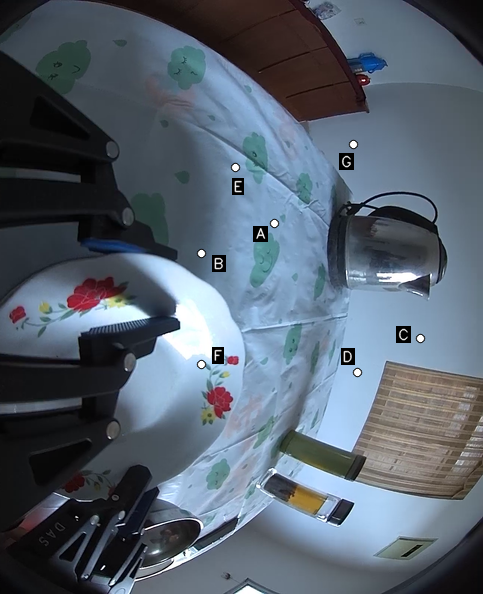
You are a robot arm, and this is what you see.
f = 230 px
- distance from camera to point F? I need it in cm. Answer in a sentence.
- From the lens, point F is about 15.0 cm away.
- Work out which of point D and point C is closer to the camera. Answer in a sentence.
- Checking point D against point C, the one with less depth is point C.
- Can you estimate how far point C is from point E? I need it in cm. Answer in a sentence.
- Between point E and point C, the distance is 167.7 cm.
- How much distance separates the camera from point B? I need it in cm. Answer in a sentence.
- The z-distance from the camera to point B is 18.5 cm.
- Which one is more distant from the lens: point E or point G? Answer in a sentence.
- Checking point E against point G, the farther from the camera turns out to be point G.
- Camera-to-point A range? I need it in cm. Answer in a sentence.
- Along the camera's viewing axis, point A is 25.6 cm out.
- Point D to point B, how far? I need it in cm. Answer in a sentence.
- Measured in 3D, the distance from point D to point B is 172.8 cm.
